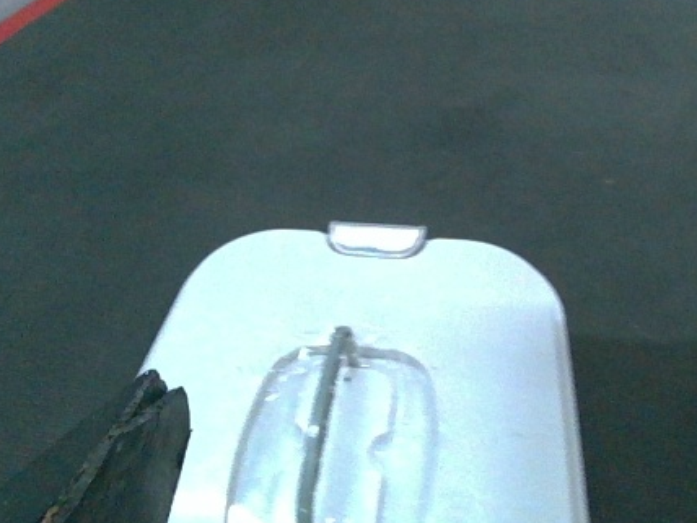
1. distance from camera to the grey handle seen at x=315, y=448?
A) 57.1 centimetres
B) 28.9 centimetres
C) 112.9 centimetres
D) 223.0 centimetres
B
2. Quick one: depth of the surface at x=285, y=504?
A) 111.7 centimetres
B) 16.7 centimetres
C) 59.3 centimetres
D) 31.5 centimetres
D
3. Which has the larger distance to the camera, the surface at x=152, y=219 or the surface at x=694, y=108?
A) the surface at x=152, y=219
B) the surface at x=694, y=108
B
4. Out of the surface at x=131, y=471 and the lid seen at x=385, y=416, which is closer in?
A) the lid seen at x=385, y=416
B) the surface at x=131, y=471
B
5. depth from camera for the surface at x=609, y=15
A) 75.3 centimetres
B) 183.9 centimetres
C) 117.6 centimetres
A
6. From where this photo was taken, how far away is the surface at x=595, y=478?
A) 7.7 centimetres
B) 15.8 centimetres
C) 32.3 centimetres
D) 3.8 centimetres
C
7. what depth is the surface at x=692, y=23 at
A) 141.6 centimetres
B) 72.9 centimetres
B
